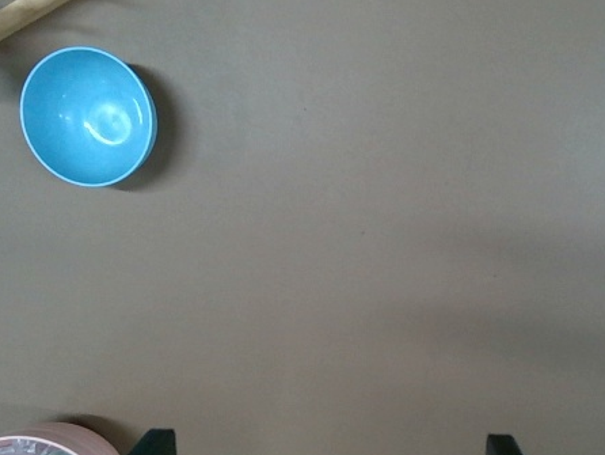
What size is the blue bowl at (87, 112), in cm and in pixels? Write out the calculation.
True size ≈ 13.4 cm
Edge pixels: (41, 162), (132, 71)
Size in pixels = √((132 − 41)² + (162 − 71)²) = 129 px
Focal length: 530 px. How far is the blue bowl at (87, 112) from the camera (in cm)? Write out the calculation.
Depth = focal length × true size / size in pixels = 530 × 13.4 / 129 = 55.1 cm
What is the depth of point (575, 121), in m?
0.56
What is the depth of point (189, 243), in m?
0.60
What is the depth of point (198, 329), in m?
0.61
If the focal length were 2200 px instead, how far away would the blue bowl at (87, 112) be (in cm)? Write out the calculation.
Depth = focal length × true size / size in pixels = 2200 × 13.4 / 129 = 228.5 cm
